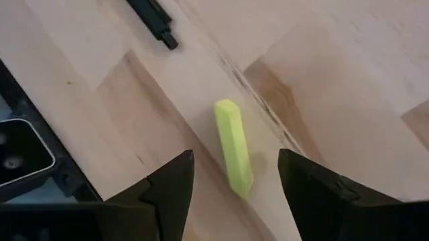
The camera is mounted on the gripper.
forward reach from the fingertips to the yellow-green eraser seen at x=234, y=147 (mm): 5
